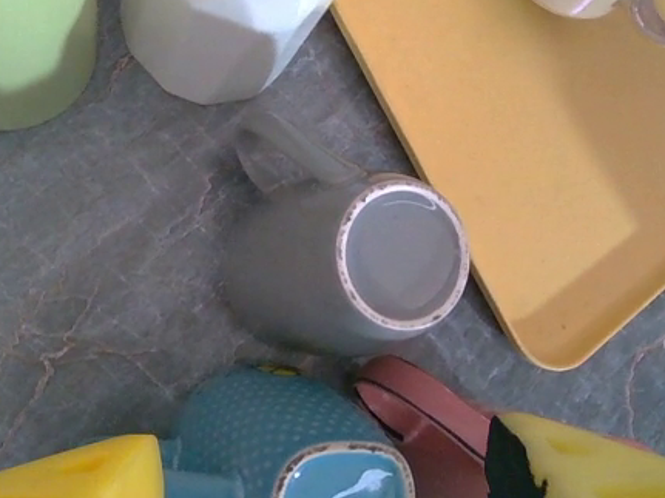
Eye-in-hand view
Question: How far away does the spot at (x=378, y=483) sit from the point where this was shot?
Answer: Approximately 7.7 in.

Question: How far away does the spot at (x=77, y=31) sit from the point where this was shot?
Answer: Approximately 8.4 in.

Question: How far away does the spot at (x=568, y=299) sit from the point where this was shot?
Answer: Approximately 14.3 in.

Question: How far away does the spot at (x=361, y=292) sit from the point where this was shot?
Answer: Approximately 7.9 in.

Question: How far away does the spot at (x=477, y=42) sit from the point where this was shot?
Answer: Approximately 14.0 in.

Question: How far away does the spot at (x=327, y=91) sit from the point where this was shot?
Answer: Approximately 12.5 in.

